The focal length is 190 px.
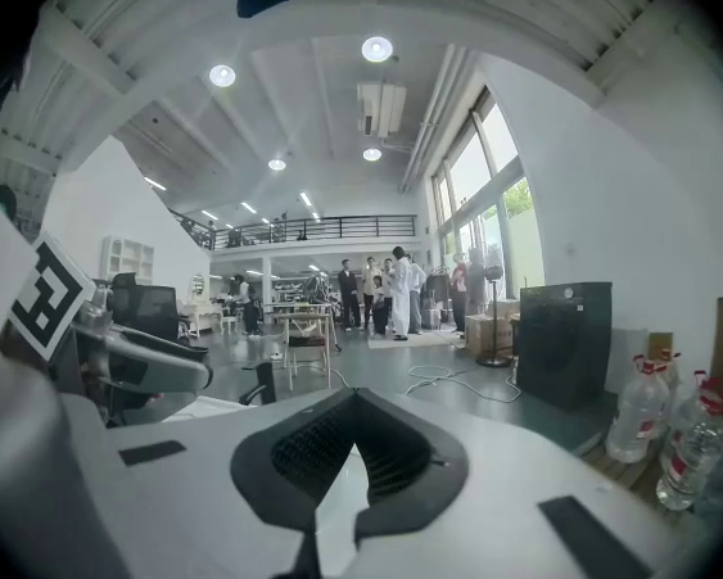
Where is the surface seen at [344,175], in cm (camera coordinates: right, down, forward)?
(-53.9, -372.1, 578.6)

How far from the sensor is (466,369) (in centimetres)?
182.1

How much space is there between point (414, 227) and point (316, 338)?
512.8cm

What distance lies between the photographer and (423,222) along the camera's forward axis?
5.263 m

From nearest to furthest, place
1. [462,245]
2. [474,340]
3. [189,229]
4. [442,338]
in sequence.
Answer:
1. [474,340]
2. [442,338]
3. [462,245]
4. [189,229]

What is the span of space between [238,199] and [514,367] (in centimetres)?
829.4

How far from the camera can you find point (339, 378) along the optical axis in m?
1.818

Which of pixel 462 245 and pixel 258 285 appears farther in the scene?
pixel 258 285

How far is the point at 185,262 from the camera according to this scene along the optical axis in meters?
3.575

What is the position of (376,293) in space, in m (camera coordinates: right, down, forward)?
(0.283, 0.070, 3.544)

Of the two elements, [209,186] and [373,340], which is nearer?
[373,340]

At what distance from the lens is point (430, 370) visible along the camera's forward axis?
1.884 meters

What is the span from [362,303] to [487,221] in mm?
3164

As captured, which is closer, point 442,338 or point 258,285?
point 442,338

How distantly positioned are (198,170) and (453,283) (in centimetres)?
857.6

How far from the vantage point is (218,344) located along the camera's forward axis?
309.9cm

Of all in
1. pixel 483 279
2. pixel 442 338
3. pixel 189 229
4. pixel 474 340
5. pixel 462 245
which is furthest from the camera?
pixel 189 229

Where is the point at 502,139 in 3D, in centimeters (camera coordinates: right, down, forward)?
(221.4, -236.7, 219.7)

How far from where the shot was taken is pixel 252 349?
284.0 centimetres

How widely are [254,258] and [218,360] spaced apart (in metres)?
4.246

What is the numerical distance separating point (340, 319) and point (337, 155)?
4.991 meters

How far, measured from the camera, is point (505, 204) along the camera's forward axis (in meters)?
2.502

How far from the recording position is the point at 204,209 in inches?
235.09
